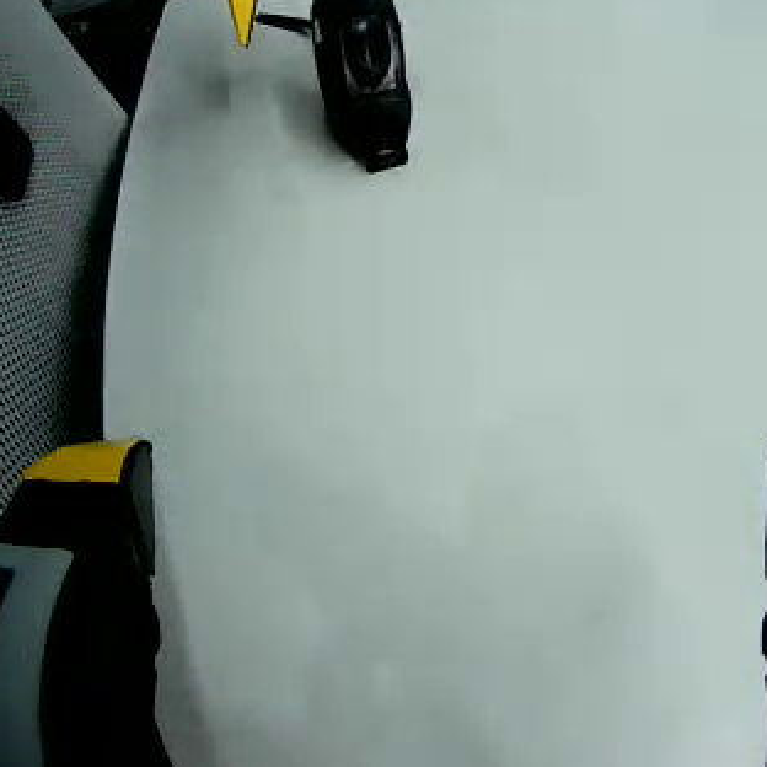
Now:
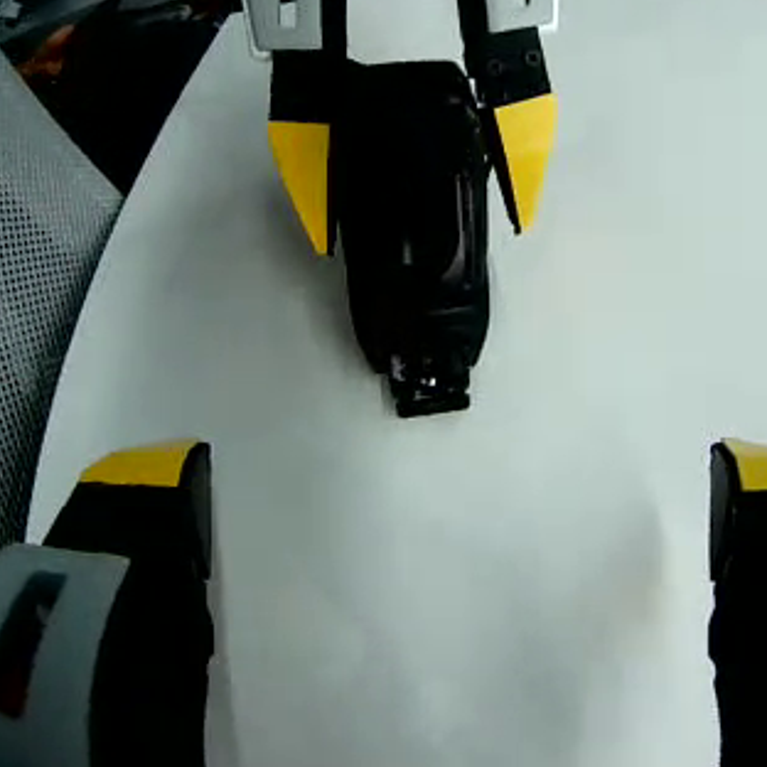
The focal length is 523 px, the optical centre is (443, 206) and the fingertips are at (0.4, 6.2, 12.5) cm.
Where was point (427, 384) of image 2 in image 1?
[383, 153]
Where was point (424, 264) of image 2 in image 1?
[365, 81]
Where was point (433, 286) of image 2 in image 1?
[376, 93]
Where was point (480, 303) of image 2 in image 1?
[406, 98]
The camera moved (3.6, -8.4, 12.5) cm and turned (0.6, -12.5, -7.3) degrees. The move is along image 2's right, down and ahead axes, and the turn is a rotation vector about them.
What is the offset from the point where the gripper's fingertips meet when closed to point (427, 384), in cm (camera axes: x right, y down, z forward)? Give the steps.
Same point in image 1: (383, 153)
Lens distortion: small
With the camera's turn undone = (383, 153) rotated by (-0.6, 12.5, 7.3) degrees = (504, 159)
Shift in y = 159 - 384 = -225 px
Pixels from centre = 159 - 206 = -47 px
Depth = (focal length * move down - pixels from centre * move ahead) / shift = (523 * (-8.4) - (-47) * 12.5) / (-225) = (-4393.2 - (-587.5)) / (-225) = -3805.7 / (-225) = 16.9 cm
Right of the camera ≈ -0.5 cm
Down from the camera ≈ 6.0 cm
From the fingertips = (right, down, depth) - fingertips = (-0.5, 6.0, 16.9) - (0.4, 6.2, 12.5) = (-0.9, -0.2, 4.4) cm
Is that point where the fingertips would close? no
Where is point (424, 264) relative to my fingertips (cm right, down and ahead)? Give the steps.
Same point in image 1: (365, 81)
Lens distortion: small
With the camera's turn undone = (365, 81) rotated by (-0.6, 12.5, 7.3) degrees = (496, 86)
Shift in y = 86 - 264 = -178 px
Pixels from centre = 86 - 206 = -120 px
Depth = (focal length * move down - pixels from centre * move ahead) / shift = (523 * (-8.4) - (-120) * 12.5) / (-178) = (-4393.2 - (-1500)) / (-178) = -2893.2 / (-178) = 16.3 cm
Right of the camera = (x - centre x) * depth / focal length = (424 - 443) * 16.3 / 523 = -0.6 cm
Down from the camera = (y - centre y) * depth / focal length = (264 - 206) * 16.3 / 523 = 1.8 cm
From the fingertips = (right, down, depth) - fingertips = (-0.6, 1.8, 16.3) - (0.4, 6.2, 12.5) = (-1.0, -4.4, 3.8) cm
Is that point where the fingertips would close? no
